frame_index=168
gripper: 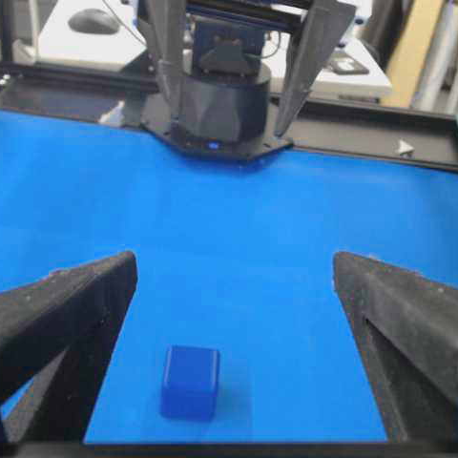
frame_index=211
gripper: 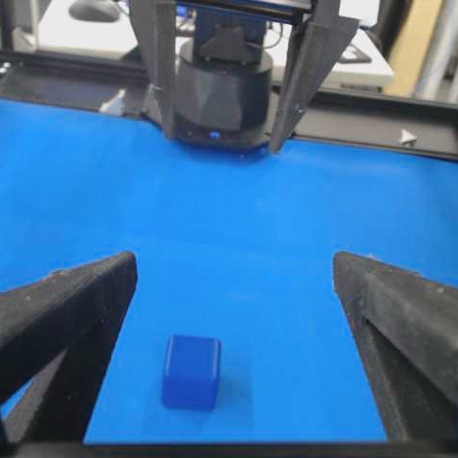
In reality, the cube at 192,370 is 3.9cm wide.
